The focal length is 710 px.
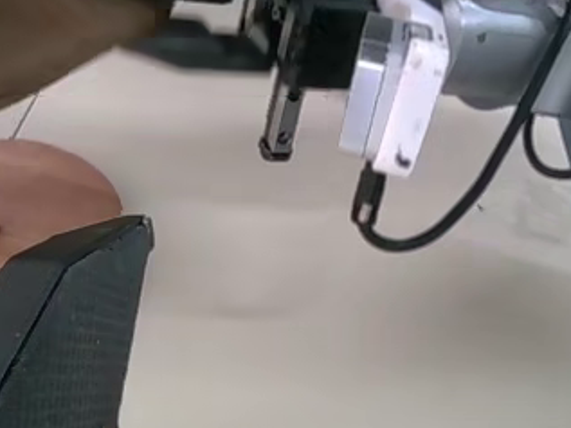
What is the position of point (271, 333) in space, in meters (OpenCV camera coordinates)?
(-0.007, 0.061, 0.365)

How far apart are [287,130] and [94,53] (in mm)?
82

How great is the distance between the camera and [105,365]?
0.289 ft

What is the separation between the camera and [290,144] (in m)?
0.30

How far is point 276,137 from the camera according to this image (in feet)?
0.96

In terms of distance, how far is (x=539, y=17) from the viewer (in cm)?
30.0

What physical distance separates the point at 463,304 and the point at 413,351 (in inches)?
1.97

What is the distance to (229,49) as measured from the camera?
0.29m

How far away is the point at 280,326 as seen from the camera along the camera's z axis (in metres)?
0.37

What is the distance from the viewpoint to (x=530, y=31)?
11.66 inches

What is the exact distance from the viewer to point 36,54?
24.2 centimetres

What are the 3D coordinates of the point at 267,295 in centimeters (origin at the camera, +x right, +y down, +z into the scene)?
(-0.9, 4.3, 37.9)

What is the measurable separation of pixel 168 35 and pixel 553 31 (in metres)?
0.17

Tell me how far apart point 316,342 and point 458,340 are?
81 mm

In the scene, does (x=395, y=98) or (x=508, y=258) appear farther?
(x=508, y=258)

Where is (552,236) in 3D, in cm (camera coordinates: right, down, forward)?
(17.6, 1.5, 45.9)

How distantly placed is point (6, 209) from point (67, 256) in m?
0.31

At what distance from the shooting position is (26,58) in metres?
0.24

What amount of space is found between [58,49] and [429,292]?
9.75 inches
